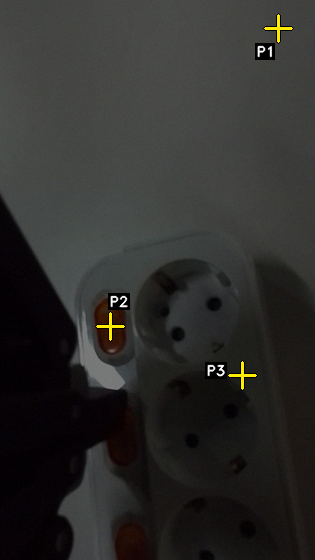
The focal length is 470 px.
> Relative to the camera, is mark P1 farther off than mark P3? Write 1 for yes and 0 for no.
1
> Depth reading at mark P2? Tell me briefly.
Estimated at 0.180 m.
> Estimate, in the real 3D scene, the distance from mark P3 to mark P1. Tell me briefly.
Somewhere around 0.162 m.
